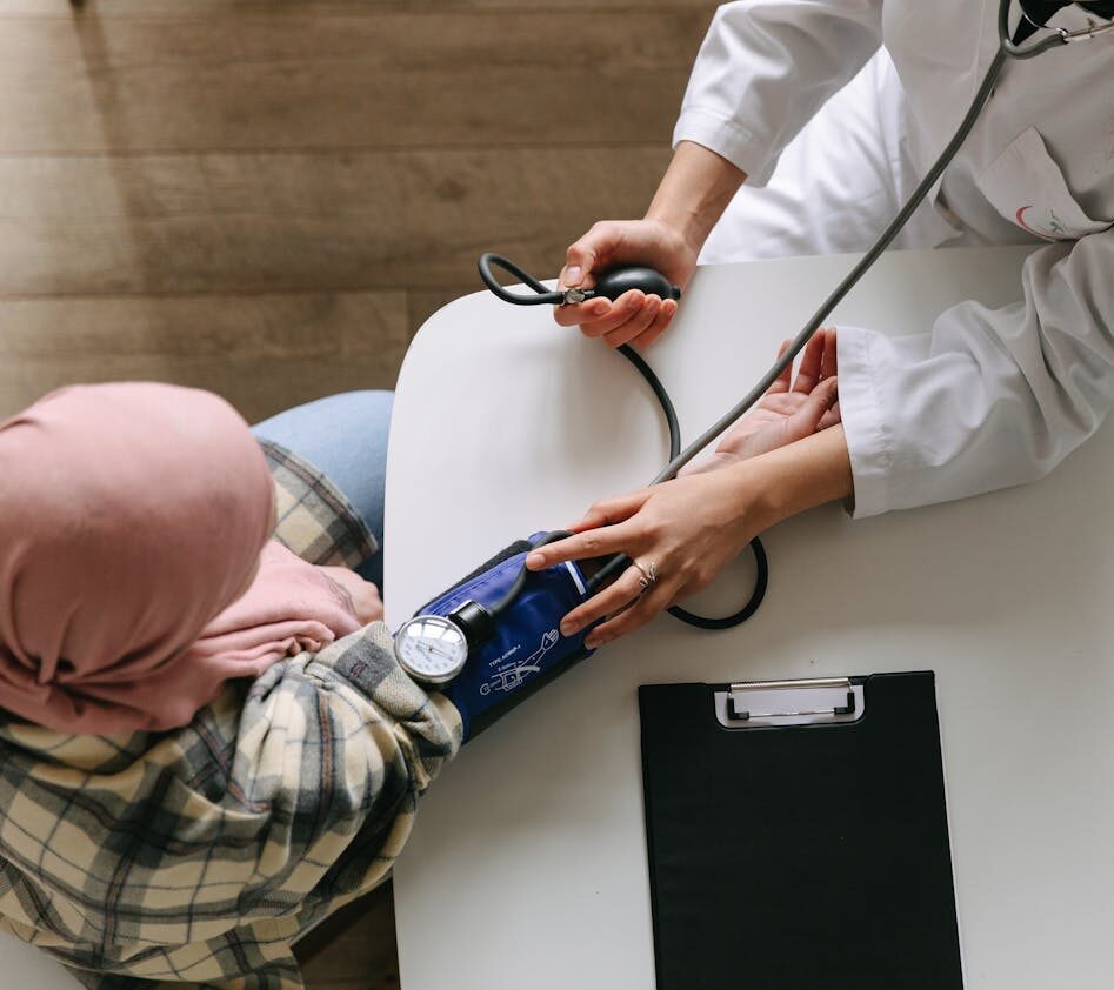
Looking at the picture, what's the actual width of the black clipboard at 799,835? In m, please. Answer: 0.26 metres
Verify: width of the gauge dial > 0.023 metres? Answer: Yes
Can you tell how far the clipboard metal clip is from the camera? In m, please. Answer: 1.27 metres
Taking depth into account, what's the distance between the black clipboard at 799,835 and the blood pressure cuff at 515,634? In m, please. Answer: 0.26 metres
